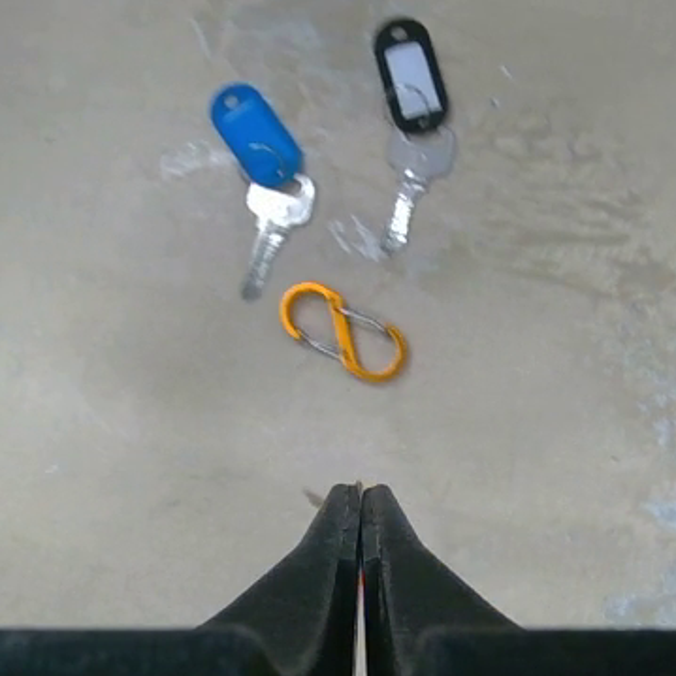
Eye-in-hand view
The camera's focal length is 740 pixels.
the orange S-shaped hook at pixel <343, 351> width across (inches): 0.8
line length the orange S-shaped hook at pixel <343, 351> to the silver key at pixel <281, 213> (inches): 2.4
the orange S-shaped hook at pixel <343, 351> measured length (inches): 2.1
the silver key at pixel <281, 213> distance to camera (inches): 11.3
